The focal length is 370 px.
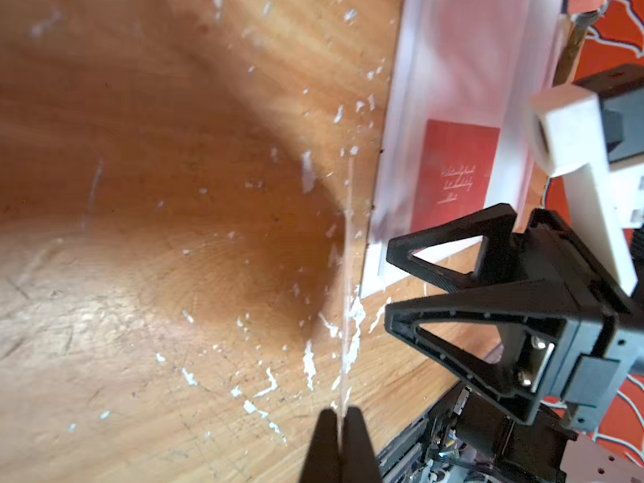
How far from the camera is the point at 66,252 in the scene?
0.368ft

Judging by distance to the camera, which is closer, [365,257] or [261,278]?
[261,278]

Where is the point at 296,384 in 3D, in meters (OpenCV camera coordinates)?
(-0.014, 0.076, 0.221)

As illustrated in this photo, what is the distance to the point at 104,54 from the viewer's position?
0.341ft

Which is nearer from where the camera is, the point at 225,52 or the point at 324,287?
the point at 225,52

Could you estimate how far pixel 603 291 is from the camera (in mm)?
174

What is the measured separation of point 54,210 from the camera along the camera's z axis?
0.350 feet

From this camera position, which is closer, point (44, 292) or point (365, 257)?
point (44, 292)

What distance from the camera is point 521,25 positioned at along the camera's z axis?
317 millimetres

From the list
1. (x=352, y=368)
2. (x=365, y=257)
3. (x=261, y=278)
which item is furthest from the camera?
(x=352, y=368)

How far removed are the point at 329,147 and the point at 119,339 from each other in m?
0.117

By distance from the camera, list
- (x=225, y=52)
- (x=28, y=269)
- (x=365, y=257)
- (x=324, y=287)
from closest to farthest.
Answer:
(x=28, y=269)
(x=225, y=52)
(x=324, y=287)
(x=365, y=257)

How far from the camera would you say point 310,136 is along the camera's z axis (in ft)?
0.565

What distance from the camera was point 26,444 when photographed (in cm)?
12.1

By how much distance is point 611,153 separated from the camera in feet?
0.506

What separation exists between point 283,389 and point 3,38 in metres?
0.182

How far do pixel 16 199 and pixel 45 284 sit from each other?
2.4cm

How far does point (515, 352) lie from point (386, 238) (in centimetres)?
9.7

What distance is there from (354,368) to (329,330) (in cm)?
5.3

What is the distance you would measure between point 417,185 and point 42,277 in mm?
208

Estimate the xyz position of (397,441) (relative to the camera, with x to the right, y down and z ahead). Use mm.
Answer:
(79, 190, 391)

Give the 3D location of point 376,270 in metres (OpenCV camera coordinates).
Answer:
(0.037, 0.017, 0.248)

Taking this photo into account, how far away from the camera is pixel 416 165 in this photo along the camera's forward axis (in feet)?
0.801
